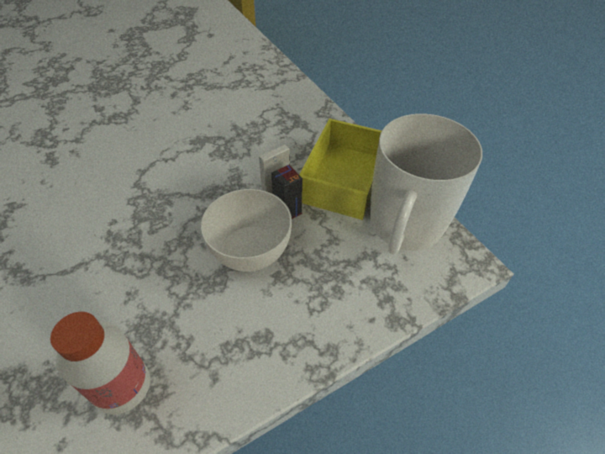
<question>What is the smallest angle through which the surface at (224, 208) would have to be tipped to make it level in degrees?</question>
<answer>78°.</answer>
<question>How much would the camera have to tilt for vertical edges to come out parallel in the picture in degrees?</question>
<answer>51°.</answer>
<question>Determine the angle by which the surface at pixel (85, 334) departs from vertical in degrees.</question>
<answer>90°.</answer>
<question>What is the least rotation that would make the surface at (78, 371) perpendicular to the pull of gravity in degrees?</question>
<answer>62°.</answer>
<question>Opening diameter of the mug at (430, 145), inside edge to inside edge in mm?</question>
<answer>90 millimetres.</answer>
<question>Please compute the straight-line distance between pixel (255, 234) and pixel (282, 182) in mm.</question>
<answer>65 millimetres.</answer>
